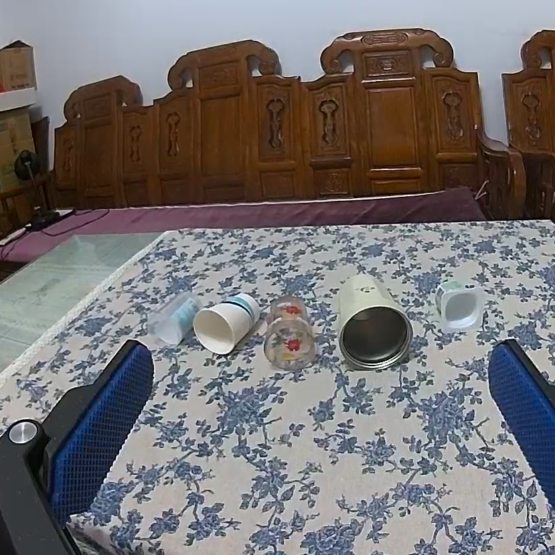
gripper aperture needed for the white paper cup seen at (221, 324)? 6.2 cm
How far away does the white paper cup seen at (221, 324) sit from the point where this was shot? 54.0 cm
